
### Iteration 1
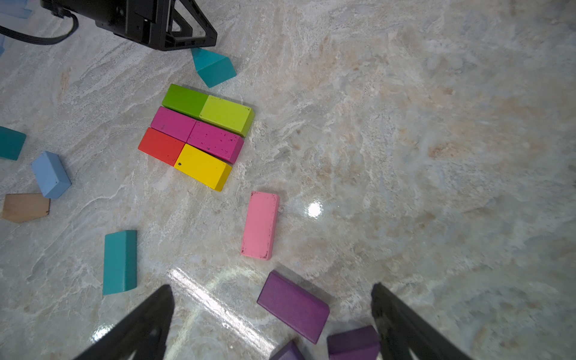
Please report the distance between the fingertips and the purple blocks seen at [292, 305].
approximately 4 inches


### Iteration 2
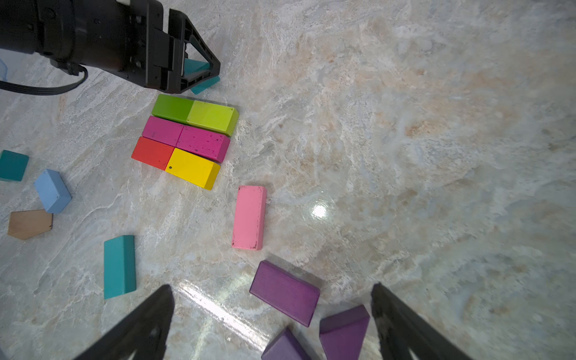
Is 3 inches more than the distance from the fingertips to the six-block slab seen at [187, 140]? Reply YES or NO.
NO

